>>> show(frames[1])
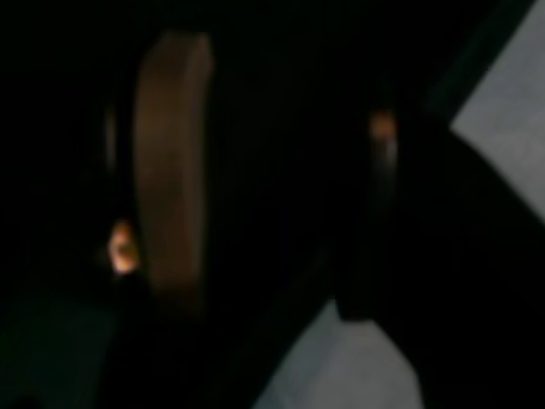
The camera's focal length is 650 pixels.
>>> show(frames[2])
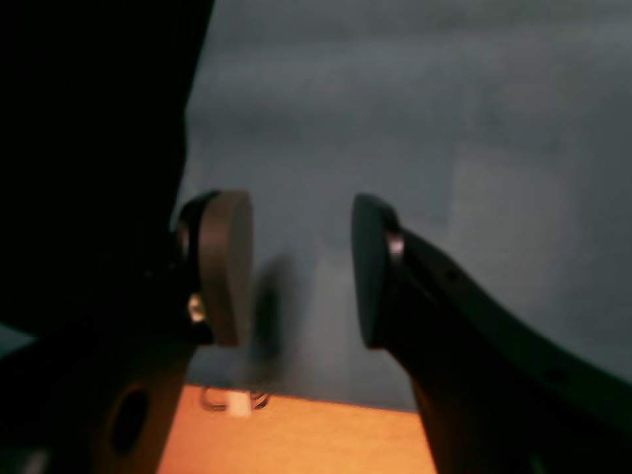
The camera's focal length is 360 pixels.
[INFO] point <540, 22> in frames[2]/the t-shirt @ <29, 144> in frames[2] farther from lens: the t-shirt @ <29, 144> in frames[2]
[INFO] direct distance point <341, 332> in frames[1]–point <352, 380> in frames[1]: 1.3 cm
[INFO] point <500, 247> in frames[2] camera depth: 16.1 cm
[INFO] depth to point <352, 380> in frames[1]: 16.7 cm
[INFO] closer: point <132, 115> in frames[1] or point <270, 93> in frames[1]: point <132, 115> in frames[1]
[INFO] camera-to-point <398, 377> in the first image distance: 16.7 cm
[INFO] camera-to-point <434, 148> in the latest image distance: 16.0 cm
